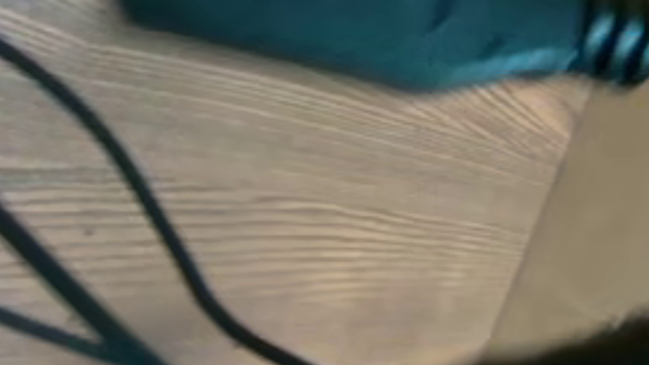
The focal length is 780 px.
closer to camera: pixel x=373, y=140 or pixel x=539, y=202? Answer in JSON.
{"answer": "pixel x=373, y=140"}
Please report the distance between the lens and pixel x=311, y=342. [meters] Answer in JSON.
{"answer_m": 0.717}
Estimate the camera's range to pixel x=462, y=97. [meters] Answer in JSON.
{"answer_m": 0.742}
